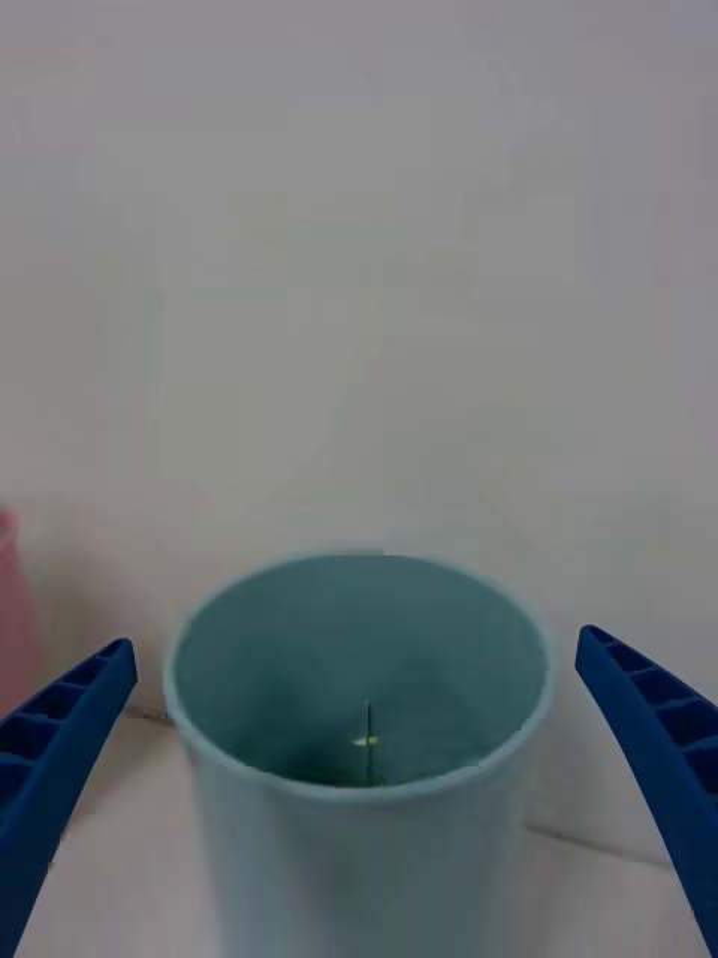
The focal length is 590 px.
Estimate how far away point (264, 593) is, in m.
0.318
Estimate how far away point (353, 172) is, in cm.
30.7
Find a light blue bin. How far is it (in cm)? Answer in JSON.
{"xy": [361, 838], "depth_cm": 19.2}
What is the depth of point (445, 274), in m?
0.308
